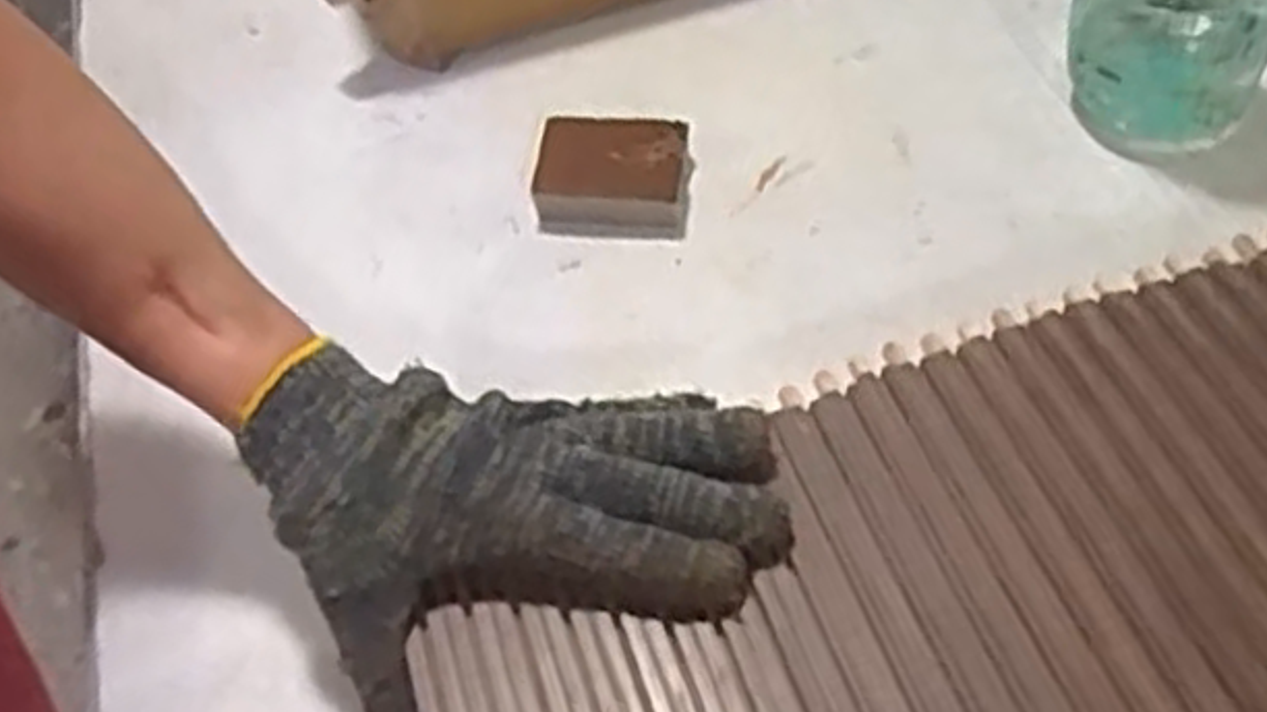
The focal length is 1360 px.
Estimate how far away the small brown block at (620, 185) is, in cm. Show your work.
Opposite edges: (531, 176), (691, 176)
Physical size ≈ 7.6 cm
Size in the image = 691 - 531 = 160 px
Depth = focal length · physical size / size in the image = 1360 · 7.6 / 160 = 64.6 cm
